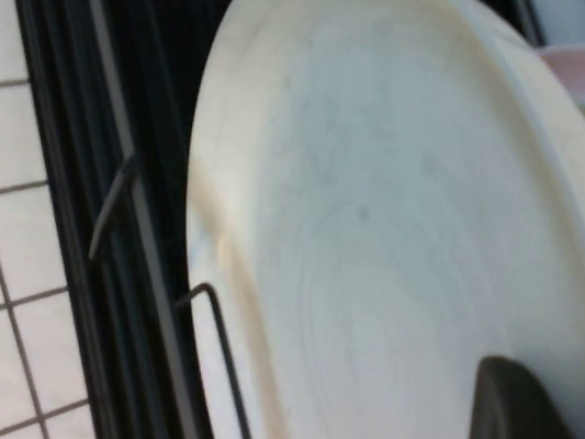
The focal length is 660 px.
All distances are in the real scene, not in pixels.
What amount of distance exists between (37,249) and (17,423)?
3.20 inches

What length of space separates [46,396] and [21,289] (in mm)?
52

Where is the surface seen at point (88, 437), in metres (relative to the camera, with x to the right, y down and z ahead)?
(-0.096, 0.103, 0.314)

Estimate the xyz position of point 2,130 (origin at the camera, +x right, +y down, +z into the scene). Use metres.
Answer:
(-0.145, -0.045, 0.334)

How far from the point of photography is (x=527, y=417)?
91 millimetres

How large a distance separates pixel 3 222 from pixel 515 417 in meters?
0.289

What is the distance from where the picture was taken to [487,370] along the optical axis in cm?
10.8

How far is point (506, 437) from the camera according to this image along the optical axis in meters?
0.088

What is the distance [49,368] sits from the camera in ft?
1.040

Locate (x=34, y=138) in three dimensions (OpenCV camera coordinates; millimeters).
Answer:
(-130, -41, 337)

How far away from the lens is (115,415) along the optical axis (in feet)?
0.997

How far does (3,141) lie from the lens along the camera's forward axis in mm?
332

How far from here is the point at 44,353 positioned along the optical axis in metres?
0.317

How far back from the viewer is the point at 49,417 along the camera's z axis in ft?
1.026

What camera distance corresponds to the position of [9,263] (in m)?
0.320
